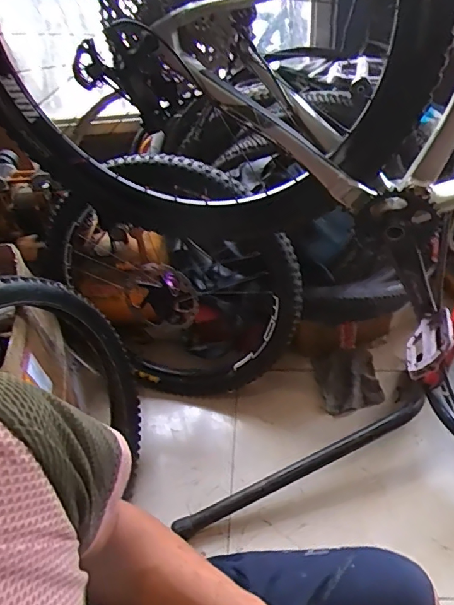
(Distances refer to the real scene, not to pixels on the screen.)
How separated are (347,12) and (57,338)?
114.3 cm

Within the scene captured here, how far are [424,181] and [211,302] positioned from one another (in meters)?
0.742

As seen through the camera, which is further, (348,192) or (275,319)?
(275,319)

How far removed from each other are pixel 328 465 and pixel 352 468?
6.5 centimetres

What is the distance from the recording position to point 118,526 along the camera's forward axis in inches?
17.07

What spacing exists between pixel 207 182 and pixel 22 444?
87.8cm

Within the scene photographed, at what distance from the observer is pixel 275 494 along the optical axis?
3.761ft

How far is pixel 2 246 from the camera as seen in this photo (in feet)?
3.823

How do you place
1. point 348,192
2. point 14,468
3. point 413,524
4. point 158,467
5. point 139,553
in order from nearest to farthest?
point 14,468
point 139,553
point 348,192
point 413,524
point 158,467

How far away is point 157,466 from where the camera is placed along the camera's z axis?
1266 mm

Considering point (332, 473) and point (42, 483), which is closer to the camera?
point (42, 483)

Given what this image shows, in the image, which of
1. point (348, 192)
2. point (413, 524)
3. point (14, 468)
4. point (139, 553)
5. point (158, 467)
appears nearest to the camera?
point (14, 468)

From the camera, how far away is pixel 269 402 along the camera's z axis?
138.4 cm

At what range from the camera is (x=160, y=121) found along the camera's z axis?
2.156 ft

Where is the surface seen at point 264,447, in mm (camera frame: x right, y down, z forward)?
(102, 393, 1297)

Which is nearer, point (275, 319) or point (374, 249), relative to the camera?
point (374, 249)

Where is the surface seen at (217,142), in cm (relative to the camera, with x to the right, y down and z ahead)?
(-2.8, -46.7, 138.8)

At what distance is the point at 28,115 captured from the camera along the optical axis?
80.8 cm

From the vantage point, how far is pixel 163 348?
1.519 m

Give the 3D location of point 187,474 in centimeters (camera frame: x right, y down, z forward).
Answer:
(-10.3, 45.1, 126.4)

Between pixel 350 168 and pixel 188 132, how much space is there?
76.7 centimetres

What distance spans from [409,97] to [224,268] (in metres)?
0.742

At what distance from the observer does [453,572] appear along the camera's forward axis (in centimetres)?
104.1
